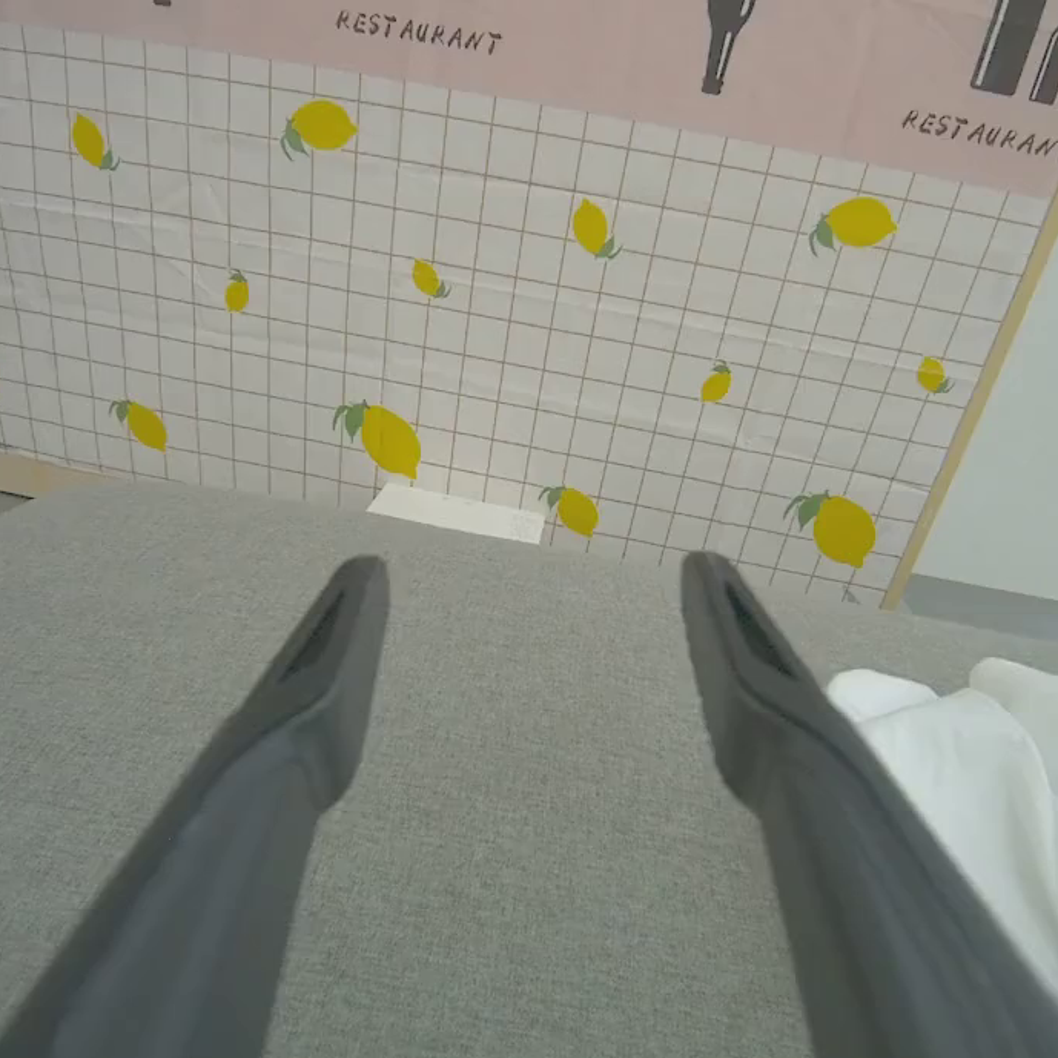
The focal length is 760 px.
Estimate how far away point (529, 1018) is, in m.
0.208
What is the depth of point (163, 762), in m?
0.277
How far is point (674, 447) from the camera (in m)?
0.952
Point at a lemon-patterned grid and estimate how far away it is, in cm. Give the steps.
Pixel: (544, 370)
Opposite edges: (428, 487), (495, 99)
Size in the image = sqrt((495 - 428)**2 + (487 - 99)**2) = 394 px
Physical size ~ 46.9 cm
Distance from the camera = focal length * physical size / size in the image = 760 * 46.9 / 394 = 90.5 cm
